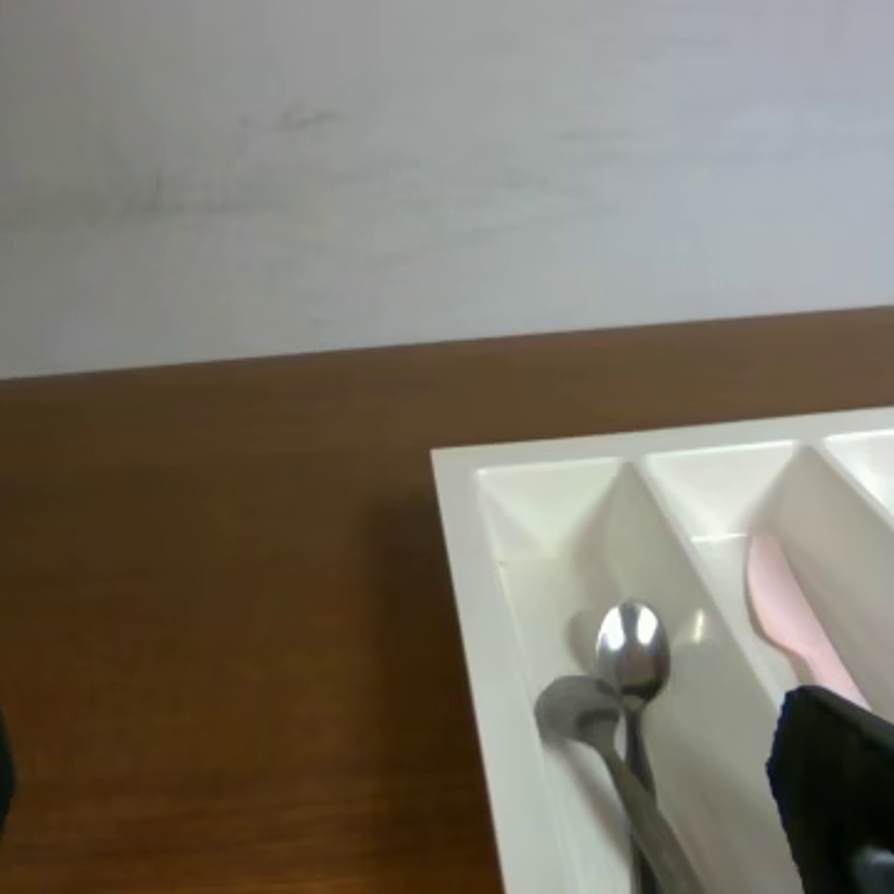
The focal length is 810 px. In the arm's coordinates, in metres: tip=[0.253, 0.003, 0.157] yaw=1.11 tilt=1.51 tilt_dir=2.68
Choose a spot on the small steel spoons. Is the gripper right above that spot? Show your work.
Small steel spoons: at (629, 651)
Spot straight below the gripper: below the picture
Offset right in the picture: about 0.078 m
Offset up in the picture: about 0.162 m
Picture right, in the arm's axes = (cos(yaw), sin(yaw)) = (cos(1.11), sin(1.11)) = (0.445, 0.896)
Picture up, in the arm's axes = (-sin(yaw), cos(yaw)) = (-0.896, 0.445)
Move = offset right * picture right + offset up * picture up = 0.078 * (0.445, 0.896) + 0.162 * (-0.896, 0.445) = (-0.110, 0.142) m
New position = tip + move = (0.253, 0.003) + (-0.110, 0.142) = (0.143, 0.145) m
Length of the move = sqrt((-0.110)^2 + 0.142^2) = 0.180 m
Lined up (within 0.02 m)? 0.180 >= 0.02, so no
